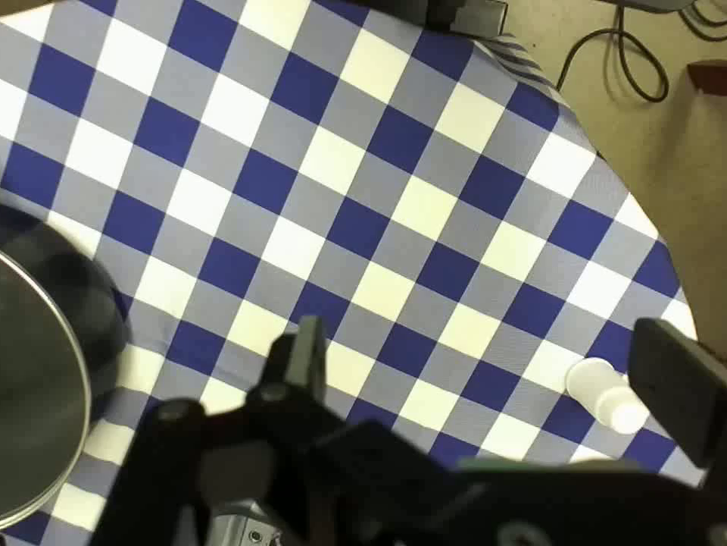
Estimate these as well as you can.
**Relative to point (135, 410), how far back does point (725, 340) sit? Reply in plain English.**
Point (725, 340) is farther by 0.831 metres.

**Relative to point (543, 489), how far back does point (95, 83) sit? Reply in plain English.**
Point (95, 83) is farther by 0.350 metres.

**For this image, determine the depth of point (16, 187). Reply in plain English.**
I'd say 0.462 metres.

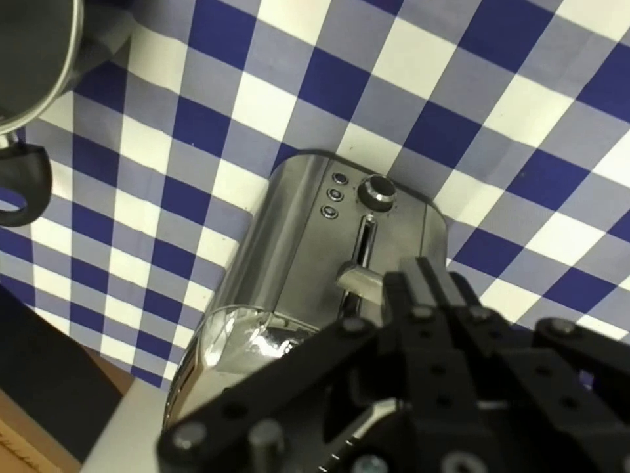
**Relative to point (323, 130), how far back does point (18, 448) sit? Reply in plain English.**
Point (18, 448) is farther by 0.487 metres.

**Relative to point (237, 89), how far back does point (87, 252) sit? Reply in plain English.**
Point (87, 252) is farther by 0.157 metres.

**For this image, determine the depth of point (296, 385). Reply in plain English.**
I'd say 0.098 metres.

